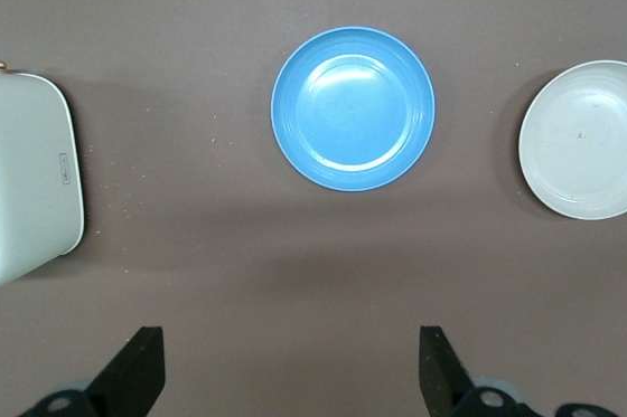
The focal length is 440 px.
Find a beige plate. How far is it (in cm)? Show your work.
Location: (597, 140)
Endpoints: (596, 60), (596, 219)
Size in pixels = 219 - 60 = 159 px
Physical size ~ 19.8 cm
Depth = focal length * physical size / size in pixels = 440 * 19.8 / 159 = 54.8 cm
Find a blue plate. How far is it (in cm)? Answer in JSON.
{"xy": [353, 110], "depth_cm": 54.2}
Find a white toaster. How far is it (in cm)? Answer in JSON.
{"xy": [15, 179], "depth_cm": 43.3}
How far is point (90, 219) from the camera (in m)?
0.57
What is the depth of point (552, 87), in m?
0.53
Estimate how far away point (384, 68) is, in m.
0.53
